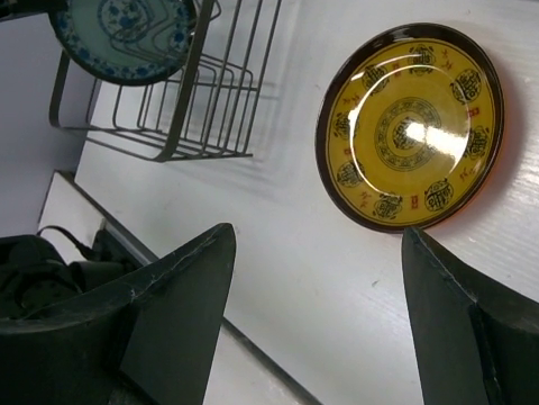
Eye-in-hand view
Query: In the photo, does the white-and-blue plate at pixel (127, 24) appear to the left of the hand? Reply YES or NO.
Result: YES
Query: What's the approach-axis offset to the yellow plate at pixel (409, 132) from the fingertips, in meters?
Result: The yellow plate at pixel (409, 132): 0.152 meters.
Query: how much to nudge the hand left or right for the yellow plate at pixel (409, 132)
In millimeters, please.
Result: I'd say 60 millimeters to the right.
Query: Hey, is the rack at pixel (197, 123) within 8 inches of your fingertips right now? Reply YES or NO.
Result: NO
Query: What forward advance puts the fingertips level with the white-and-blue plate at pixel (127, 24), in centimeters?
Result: Looks like 36.3 centimeters.
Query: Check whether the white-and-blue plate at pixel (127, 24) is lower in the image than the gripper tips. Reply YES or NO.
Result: NO.
